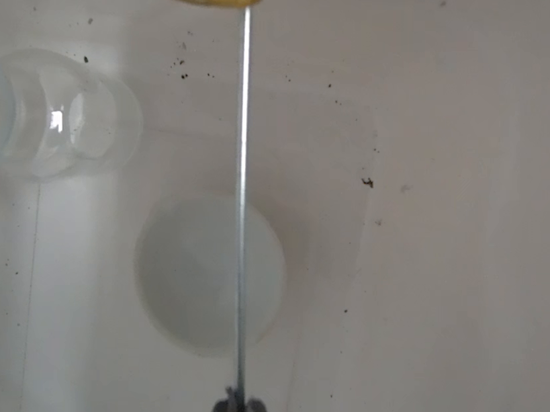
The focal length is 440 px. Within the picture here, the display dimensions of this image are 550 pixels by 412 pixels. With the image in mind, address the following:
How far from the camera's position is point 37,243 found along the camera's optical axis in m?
0.218

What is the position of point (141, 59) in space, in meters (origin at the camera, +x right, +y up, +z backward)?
(-0.062, 0.064, -0.198)

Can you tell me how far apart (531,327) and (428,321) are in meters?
0.040

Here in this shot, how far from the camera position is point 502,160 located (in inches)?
7.38

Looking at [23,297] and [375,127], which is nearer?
[375,127]

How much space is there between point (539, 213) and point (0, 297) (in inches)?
10.10

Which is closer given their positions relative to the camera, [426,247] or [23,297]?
[426,247]

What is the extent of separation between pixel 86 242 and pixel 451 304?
0.169 meters

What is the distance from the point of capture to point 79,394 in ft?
0.751

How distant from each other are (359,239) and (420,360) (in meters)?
0.056

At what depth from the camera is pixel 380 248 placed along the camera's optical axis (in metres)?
0.199

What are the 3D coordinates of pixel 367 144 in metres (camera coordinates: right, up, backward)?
(0.039, 0.025, -0.193)

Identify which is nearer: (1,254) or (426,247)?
(426,247)

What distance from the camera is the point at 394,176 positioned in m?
0.194

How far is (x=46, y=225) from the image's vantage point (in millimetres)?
215

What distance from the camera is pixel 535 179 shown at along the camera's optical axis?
18.7 cm

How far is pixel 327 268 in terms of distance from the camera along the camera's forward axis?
203 millimetres

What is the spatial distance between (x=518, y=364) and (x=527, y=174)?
0.245 ft

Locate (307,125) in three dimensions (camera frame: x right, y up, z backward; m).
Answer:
(0.014, 0.033, -0.194)

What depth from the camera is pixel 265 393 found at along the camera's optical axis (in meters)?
0.217
